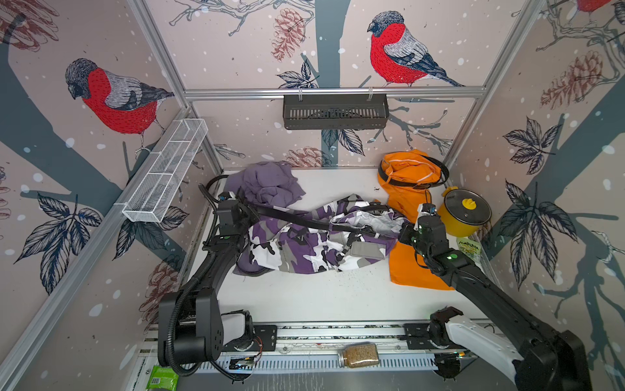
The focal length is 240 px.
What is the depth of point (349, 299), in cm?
83.0
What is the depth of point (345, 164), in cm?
126.0
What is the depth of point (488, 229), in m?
0.95
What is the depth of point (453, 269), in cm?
55.8
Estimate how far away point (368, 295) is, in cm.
83.4
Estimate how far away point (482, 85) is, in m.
0.94
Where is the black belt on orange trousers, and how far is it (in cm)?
(434, 183), 110.1 cm
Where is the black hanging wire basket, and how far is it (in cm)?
(300, 112), 95.8 cm
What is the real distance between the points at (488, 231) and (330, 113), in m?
0.82
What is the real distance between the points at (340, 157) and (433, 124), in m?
0.46
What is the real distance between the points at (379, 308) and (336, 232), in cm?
29.3
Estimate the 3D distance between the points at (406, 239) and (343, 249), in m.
0.22
